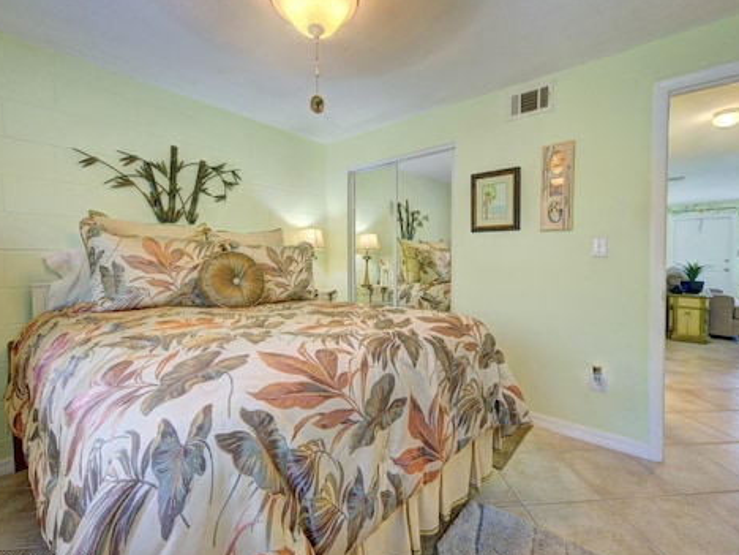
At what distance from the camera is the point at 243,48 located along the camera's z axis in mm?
1879

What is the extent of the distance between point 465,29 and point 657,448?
2.45 meters

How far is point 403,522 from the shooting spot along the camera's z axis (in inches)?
47.1

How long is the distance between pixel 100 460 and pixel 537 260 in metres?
2.33

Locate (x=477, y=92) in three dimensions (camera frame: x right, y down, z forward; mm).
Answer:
(784, -1338, 2382)

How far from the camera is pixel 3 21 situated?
5.60 feet

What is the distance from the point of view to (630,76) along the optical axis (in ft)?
6.06

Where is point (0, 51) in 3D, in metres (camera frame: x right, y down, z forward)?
(-1.90, -1.18, 1.80)

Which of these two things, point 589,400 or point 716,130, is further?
point 716,130

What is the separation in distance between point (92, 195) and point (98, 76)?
2.37 ft

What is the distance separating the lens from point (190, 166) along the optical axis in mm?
2542

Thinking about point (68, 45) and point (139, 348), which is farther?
point (68, 45)

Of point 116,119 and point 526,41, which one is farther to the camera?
point 116,119

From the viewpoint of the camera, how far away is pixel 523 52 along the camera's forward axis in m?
1.89

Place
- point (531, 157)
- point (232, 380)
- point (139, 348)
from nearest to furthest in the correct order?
point (232, 380) < point (139, 348) < point (531, 157)

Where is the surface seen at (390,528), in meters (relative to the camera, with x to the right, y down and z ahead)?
(0.07, 0.80, 1.17)

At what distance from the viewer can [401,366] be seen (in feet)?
3.73

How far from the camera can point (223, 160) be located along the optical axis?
273 cm

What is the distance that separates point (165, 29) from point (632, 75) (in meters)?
2.54

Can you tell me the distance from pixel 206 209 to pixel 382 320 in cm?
190

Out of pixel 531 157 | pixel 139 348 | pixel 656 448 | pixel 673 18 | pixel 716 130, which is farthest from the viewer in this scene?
pixel 716 130

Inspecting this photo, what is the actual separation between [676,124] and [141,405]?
4249 millimetres

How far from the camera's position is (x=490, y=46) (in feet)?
6.04
